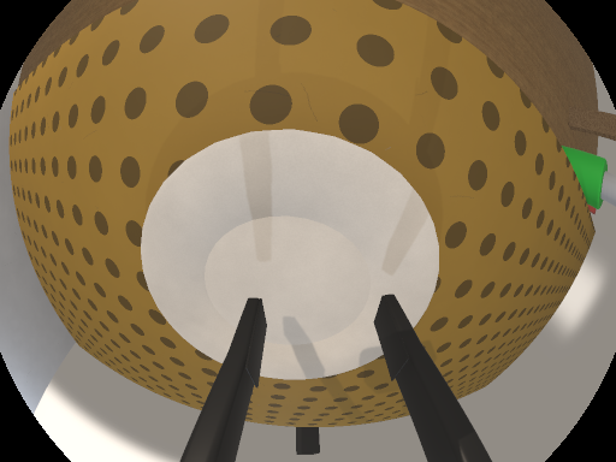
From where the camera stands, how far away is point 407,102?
0.075 m

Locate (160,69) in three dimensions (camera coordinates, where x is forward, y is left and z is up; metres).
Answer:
(0.062, 0.075, 0.082)

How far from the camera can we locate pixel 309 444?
135.7cm

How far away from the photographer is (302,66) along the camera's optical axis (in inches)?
2.71

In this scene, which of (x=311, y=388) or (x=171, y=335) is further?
(x=311, y=388)

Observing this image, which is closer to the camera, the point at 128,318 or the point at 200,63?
the point at 200,63

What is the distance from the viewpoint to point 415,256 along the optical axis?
93 mm

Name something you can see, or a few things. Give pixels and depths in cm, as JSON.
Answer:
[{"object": "plate", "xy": [289, 249], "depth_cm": 10.0}]

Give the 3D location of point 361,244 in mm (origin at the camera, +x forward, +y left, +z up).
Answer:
(98, -26, -7)

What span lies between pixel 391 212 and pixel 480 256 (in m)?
0.098

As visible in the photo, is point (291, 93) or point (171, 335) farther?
point (171, 335)

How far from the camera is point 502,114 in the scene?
7.1cm

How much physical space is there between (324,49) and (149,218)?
11.2 centimetres

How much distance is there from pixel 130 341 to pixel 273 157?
0.870 feet

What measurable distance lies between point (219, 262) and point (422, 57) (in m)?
0.151

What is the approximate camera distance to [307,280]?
108mm

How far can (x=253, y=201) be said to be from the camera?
8.5cm

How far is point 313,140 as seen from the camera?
0.069 m
